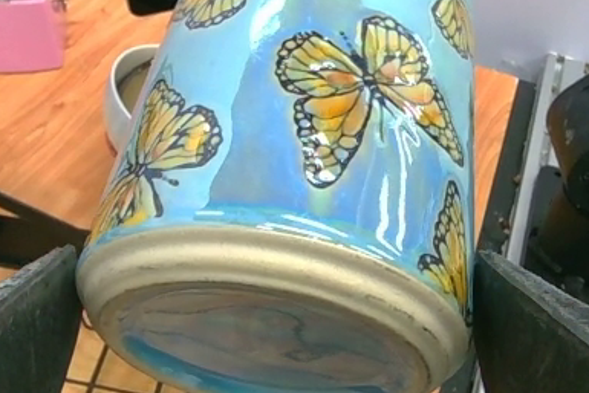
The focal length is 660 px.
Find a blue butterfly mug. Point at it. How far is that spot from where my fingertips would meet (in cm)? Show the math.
Where the fingertips would meet: pixel (276, 266), depth ≈ 14.9 cm
Blue butterfly mug: pixel (273, 266), depth ≈ 11.2 cm
Forward = object depth - fingertip depth = 11.2 - 14.9 = -3.7 cm
Right of the fingertips ≈ 0.0 cm
Down from the fingertips ≈ -0.4 cm
Straight-line distance = sqrt(forward^2 + right^2 + down^2) = sqrt((-3.7)^2 + 0.0^2 + (-0.4)^2) = 3.7 cm
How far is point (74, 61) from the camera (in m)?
0.628
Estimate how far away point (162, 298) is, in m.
0.124
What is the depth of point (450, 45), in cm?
15.6
